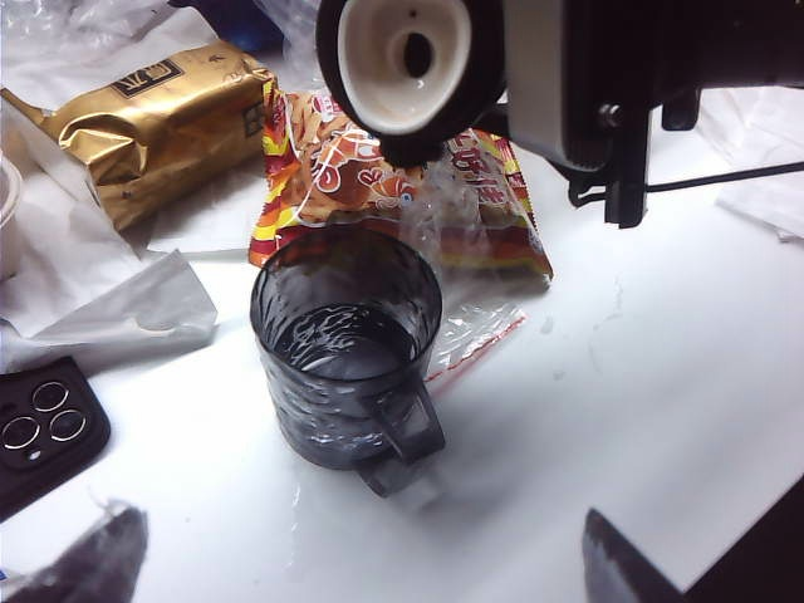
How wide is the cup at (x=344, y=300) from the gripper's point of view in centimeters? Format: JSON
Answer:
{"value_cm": 6.4}
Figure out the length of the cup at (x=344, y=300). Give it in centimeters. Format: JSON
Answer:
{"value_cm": 11.5}
